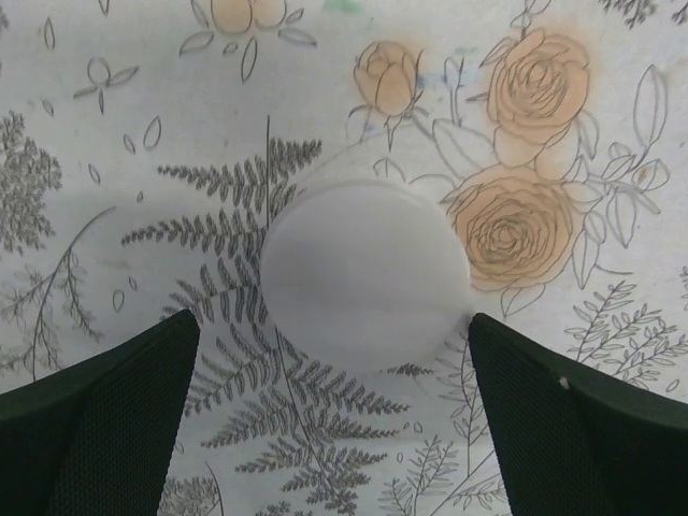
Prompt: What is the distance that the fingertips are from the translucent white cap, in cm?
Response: roughly 1.5cm

